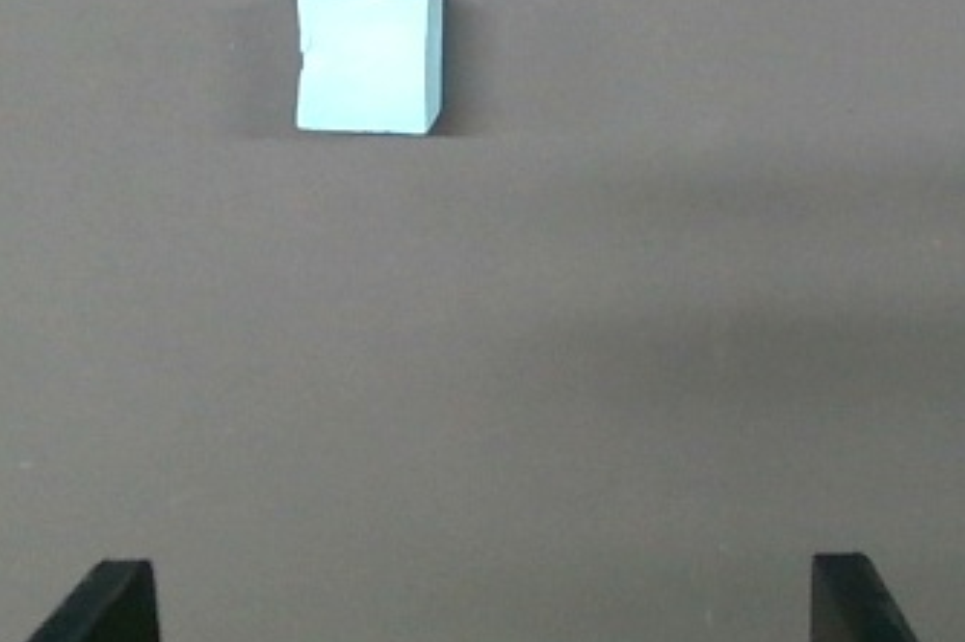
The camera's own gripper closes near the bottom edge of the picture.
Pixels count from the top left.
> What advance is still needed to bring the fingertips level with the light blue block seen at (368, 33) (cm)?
33.6 cm.
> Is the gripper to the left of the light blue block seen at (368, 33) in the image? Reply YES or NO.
NO.
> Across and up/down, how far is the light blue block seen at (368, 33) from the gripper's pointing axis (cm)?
7.4 cm to the left; 10.9 cm up.
